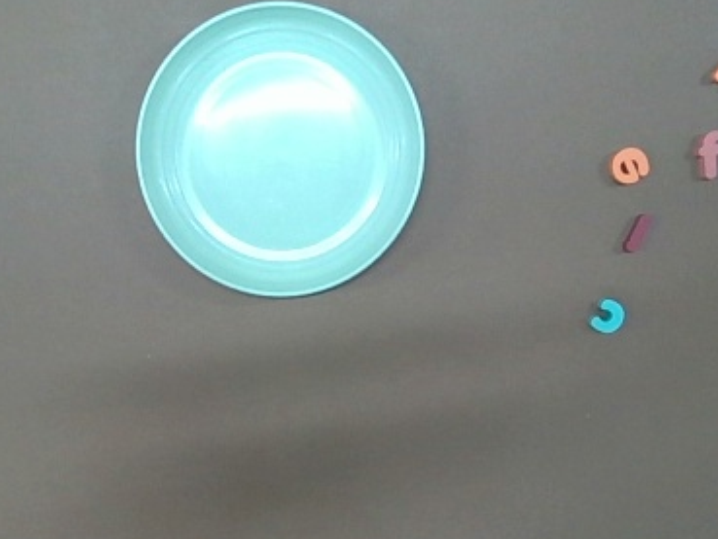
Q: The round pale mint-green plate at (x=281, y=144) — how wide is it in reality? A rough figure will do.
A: 0.20 m
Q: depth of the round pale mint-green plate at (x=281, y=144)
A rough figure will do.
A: 0.53 m
